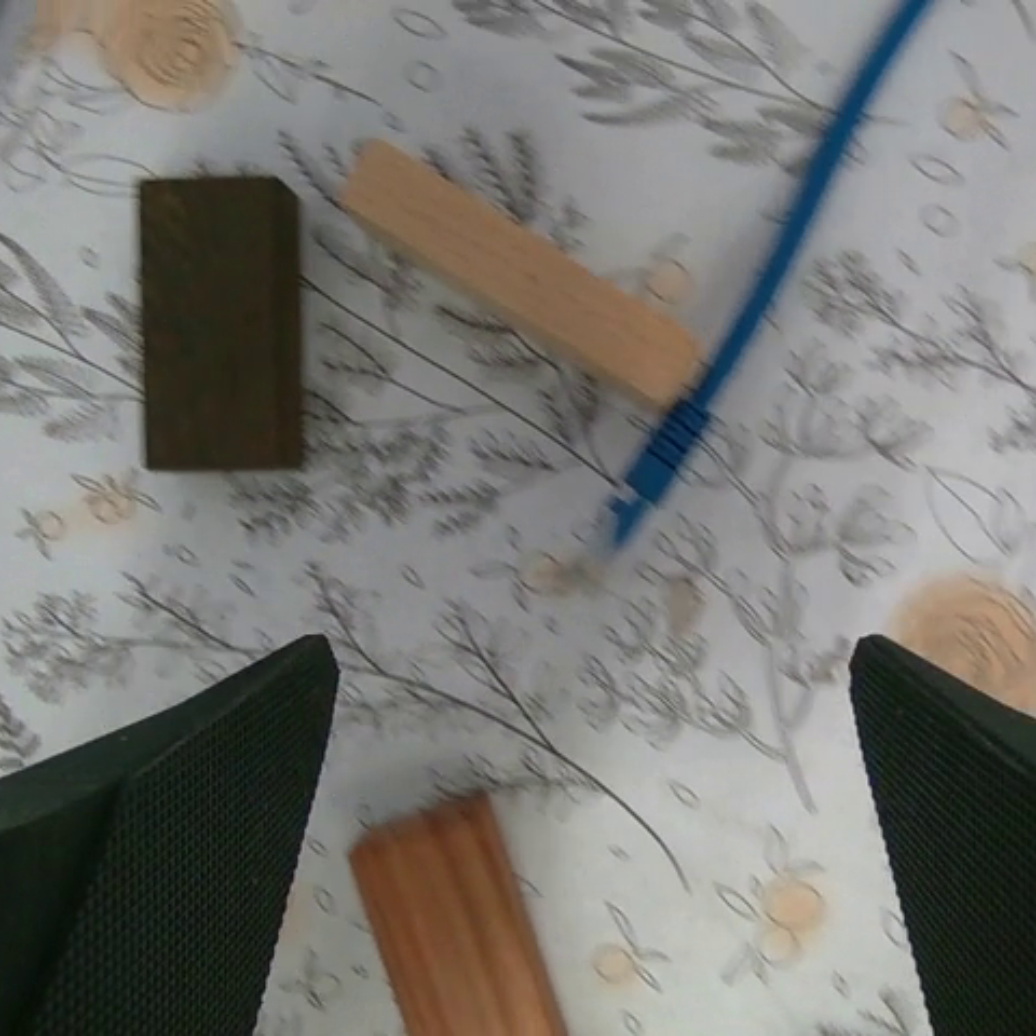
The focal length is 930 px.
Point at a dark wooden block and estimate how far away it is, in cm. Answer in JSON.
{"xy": [221, 221], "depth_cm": 18.7}
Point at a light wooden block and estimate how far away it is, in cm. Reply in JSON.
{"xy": [456, 236], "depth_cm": 17.7}
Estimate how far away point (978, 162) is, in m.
0.202
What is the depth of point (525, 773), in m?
0.206
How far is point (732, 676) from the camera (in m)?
0.206
